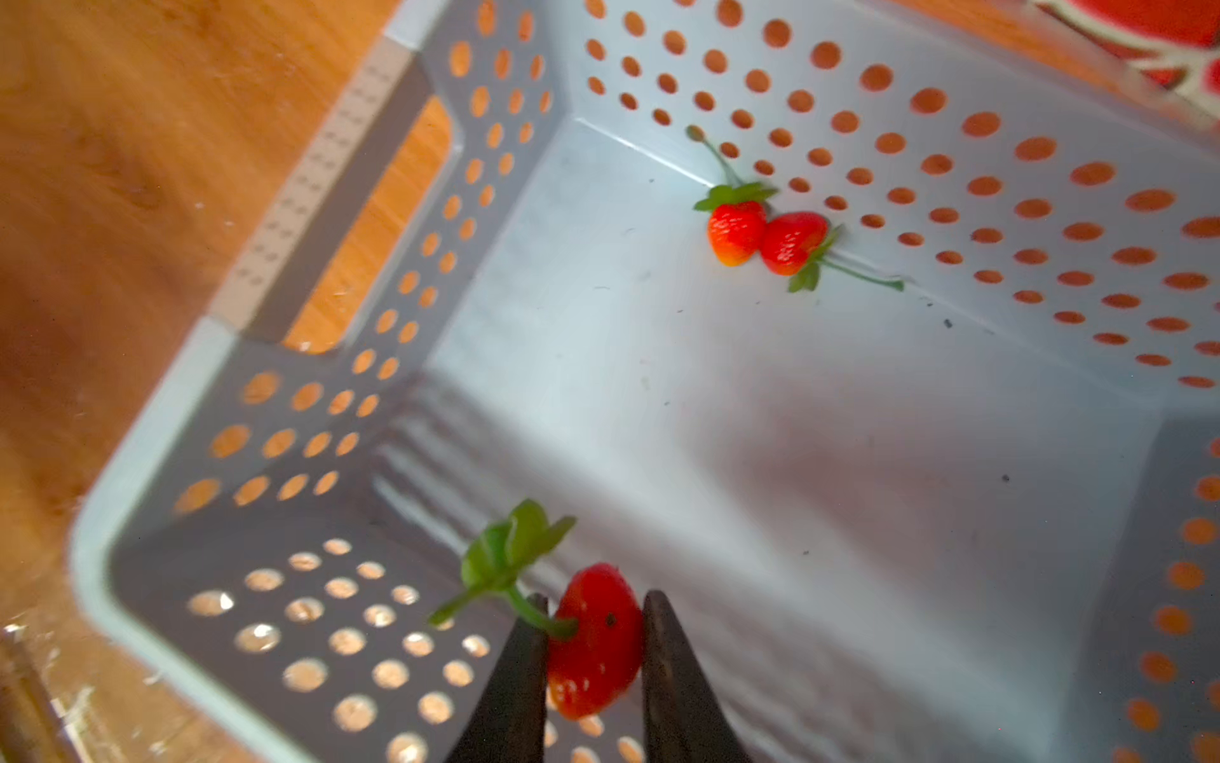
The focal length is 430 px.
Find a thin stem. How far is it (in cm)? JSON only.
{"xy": [891, 284], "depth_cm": 17.8}
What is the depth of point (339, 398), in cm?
14.5
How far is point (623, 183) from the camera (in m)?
0.192
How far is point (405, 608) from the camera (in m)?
0.142
